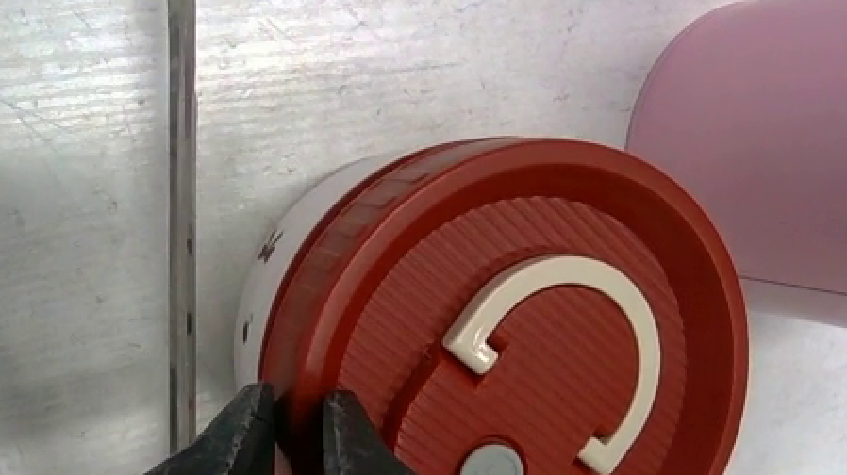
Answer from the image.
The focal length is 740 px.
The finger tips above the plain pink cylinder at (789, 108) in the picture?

no

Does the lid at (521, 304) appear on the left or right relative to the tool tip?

right

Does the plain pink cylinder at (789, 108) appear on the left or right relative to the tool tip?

right

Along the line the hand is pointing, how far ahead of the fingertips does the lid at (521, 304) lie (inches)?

0.8 in

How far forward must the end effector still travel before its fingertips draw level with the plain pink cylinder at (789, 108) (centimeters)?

8.4 cm

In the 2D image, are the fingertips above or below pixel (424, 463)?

above

